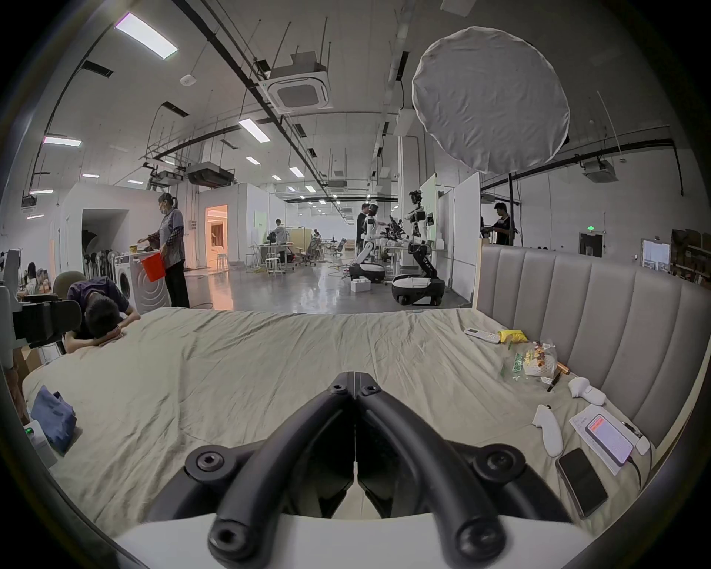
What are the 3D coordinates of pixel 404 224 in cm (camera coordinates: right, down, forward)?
(67.2, -82.4, 275.3)

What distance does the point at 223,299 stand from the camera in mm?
3126

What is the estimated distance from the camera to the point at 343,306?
9.279 feet

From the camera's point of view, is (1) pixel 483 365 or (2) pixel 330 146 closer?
(1) pixel 483 365

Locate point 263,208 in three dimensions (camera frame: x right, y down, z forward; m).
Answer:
(-3.385, -2.819, 6.918)

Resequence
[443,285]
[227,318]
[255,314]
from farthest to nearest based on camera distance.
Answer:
[443,285], [255,314], [227,318]

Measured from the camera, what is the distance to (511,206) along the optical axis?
1097 mm

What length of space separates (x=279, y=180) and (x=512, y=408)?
8488 mm

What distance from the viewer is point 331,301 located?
311.9 cm

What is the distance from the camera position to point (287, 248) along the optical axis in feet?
20.791

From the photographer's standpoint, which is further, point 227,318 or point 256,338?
point 227,318

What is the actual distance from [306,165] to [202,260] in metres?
5.084

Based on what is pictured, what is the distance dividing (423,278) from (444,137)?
6.429 ft

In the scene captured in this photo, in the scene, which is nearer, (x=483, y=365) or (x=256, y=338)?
(x=483, y=365)

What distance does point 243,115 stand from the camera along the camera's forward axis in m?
3.431

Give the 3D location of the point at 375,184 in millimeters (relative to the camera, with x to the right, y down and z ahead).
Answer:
(712, -3587, 6969)

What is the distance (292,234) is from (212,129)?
4.339m

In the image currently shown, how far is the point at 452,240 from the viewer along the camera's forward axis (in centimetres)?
329.6

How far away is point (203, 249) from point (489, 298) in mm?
8220

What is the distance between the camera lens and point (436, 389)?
45.9cm

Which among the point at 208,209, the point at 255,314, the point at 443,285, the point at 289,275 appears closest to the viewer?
the point at 255,314

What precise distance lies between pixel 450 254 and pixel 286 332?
3319mm

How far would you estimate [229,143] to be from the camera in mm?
5136
